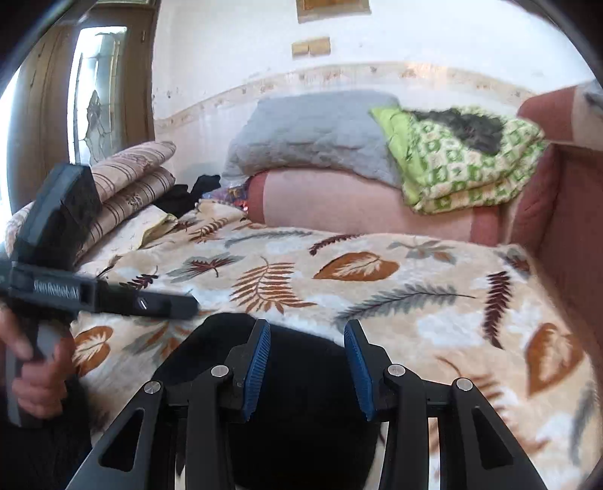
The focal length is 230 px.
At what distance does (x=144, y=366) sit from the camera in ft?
0.77

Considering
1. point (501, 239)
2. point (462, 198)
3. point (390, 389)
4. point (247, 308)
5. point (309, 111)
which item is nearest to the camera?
point (390, 389)

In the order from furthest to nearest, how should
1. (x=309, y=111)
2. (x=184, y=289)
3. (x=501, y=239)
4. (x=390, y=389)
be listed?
(x=309, y=111)
(x=501, y=239)
(x=184, y=289)
(x=390, y=389)

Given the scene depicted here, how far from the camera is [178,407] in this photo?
61mm

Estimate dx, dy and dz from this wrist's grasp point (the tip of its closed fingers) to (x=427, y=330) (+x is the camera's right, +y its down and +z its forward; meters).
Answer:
(0.165, 0.048, 0.143)

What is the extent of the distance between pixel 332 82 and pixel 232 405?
1.02 meters

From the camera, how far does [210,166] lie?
1104 millimetres

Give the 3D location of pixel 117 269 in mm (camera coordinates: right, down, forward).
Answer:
(-426, 7, 411)

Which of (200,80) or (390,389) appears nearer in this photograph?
(390,389)

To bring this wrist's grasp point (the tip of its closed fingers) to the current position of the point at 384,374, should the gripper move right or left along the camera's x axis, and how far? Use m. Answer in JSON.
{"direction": "right", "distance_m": 0.028}

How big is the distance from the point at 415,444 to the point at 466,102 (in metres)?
1.00

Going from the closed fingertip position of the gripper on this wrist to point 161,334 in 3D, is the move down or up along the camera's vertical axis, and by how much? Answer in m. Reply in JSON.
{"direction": "down", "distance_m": 0.064}

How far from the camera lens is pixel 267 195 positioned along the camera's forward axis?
731mm

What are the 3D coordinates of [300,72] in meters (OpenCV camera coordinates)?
(-0.011, -0.821, 0.734)

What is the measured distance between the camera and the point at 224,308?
0.35 metres

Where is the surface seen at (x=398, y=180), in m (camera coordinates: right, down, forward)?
(0.252, -0.227, 0.549)

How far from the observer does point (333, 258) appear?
1.582ft

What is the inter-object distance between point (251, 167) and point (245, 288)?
1.675ft

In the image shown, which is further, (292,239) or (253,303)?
(292,239)

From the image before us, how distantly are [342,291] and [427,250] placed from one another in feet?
0.84

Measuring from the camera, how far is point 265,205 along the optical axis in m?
0.74

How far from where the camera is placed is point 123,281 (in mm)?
401

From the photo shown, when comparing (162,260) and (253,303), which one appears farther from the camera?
(162,260)

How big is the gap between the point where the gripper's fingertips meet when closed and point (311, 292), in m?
0.25

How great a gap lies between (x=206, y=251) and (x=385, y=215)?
478 mm

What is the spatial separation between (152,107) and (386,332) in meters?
1.72

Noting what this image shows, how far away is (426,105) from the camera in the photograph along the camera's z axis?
0.61m
